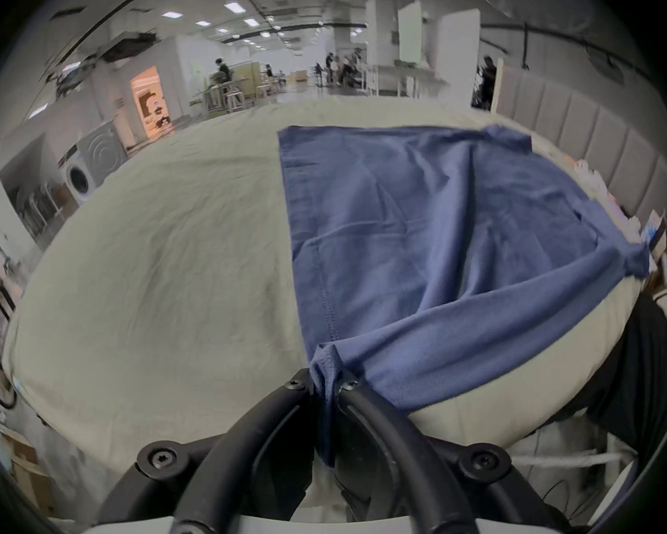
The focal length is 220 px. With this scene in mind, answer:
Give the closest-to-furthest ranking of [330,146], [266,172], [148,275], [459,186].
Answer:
[148,275] < [459,186] < [266,172] < [330,146]

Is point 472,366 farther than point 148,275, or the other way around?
point 148,275

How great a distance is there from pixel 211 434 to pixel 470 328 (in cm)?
15.0

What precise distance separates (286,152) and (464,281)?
0.274 meters

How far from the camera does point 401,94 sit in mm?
3694

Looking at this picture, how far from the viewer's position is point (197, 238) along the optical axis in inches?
6.93

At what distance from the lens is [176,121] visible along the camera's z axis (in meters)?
4.527

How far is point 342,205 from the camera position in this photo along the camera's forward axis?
0.614ft

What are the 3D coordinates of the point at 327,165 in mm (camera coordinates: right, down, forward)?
(-6, -119, 242)

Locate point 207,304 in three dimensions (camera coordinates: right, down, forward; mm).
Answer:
(-85, 25, 131)

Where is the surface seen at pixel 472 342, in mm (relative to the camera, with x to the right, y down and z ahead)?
(76, 40, 100)

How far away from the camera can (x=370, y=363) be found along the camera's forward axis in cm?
10.1

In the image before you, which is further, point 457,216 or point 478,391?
point 457,216

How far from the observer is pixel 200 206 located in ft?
0.694

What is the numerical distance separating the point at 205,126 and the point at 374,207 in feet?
2.592

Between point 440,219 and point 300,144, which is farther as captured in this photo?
point 300,144

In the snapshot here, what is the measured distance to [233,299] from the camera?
5.25 inches

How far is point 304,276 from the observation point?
0.141m

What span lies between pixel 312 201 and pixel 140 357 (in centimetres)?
19.0

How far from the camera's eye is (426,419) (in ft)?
0.287

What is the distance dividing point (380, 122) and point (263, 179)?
323 mm

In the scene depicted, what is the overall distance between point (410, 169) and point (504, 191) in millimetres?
133

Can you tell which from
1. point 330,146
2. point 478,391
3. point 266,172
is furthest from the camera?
point 330,146
